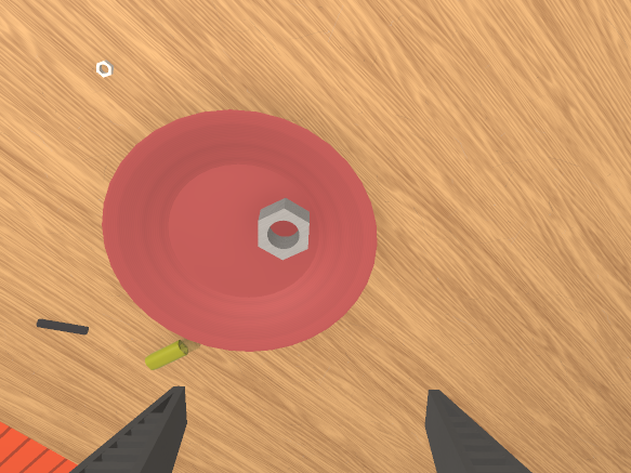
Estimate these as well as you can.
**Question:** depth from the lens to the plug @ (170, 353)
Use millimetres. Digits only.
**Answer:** 459

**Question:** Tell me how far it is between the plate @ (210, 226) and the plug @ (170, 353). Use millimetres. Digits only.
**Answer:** 132

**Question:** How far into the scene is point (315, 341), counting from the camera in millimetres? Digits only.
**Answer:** 467

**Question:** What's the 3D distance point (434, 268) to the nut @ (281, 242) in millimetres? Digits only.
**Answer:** 133

